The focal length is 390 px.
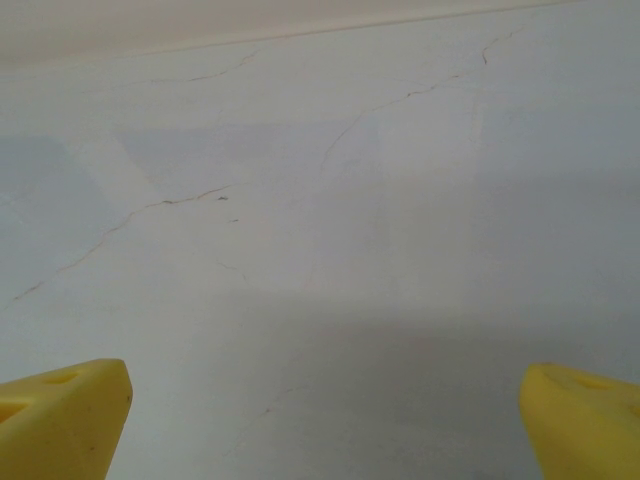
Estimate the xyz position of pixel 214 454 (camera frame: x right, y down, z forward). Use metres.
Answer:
(-0.042, 0.089, 0.160)

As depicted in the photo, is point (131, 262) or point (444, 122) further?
point (444, 122)

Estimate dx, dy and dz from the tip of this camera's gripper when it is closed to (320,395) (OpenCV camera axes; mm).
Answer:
(0, 32, 72)

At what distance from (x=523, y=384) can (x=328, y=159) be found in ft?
0.641

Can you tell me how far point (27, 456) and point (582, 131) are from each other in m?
0.281

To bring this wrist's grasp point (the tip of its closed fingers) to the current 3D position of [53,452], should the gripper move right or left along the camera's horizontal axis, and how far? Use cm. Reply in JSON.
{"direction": "left", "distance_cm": 4.9}

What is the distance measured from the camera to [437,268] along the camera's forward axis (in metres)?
0.193

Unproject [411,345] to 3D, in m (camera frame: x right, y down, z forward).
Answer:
(0.041, 0.047, 0.171)

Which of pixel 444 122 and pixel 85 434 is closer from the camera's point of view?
pixel 85 434

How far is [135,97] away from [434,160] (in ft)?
0.993

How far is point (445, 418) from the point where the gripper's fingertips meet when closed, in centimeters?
8.2

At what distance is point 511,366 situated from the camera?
157mm

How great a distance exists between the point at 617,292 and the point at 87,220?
0.314 metres

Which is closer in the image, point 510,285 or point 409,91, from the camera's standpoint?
point 510,285

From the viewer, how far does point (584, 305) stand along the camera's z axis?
0.544 ft

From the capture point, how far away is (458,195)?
0.718 ft

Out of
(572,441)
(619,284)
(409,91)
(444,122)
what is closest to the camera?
(572,441)

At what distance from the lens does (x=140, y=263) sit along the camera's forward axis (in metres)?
0.238

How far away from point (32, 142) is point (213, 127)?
0.640ft

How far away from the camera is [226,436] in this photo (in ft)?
0.535

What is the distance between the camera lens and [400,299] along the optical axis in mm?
186

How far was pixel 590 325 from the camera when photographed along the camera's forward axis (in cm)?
16.0

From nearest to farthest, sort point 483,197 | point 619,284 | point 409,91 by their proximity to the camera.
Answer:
point 619,284 → point 483,197 → point 409,91

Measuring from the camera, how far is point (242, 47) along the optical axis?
402mm

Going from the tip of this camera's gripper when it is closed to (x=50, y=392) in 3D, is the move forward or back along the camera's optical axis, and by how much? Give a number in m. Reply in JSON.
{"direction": "back", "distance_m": 0.021}

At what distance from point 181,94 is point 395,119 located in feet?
0.693

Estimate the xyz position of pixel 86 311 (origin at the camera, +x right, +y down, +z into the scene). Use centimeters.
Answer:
(-13.2, 4.2, 22.3)
